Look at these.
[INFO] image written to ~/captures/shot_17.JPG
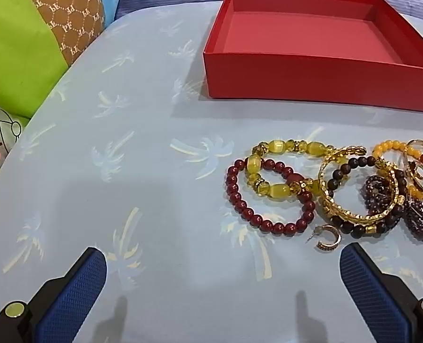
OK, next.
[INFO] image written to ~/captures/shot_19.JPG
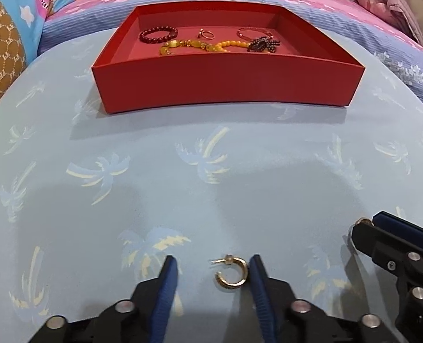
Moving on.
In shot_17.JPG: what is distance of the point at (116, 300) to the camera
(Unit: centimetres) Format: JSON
{"value_cm": 16.2}
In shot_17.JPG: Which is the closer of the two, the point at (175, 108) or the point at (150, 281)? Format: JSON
{"value": "point at (150, 281)"}
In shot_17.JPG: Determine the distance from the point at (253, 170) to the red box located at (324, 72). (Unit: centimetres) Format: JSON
{"value_cm": 11.0}
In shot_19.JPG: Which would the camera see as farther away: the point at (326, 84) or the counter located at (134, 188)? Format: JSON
{"value": "point at (326, 84)"}
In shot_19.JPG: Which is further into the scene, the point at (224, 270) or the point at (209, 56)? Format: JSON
{"value": "point at (209, 56)"}
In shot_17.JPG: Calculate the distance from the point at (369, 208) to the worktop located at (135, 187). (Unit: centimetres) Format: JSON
{"value_cm": 17.3}
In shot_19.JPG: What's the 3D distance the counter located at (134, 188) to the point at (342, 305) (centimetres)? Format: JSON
{"value_cm": 15.1}
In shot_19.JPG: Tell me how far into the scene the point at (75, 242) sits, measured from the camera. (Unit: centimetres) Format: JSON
{"value_cm": 12.7}
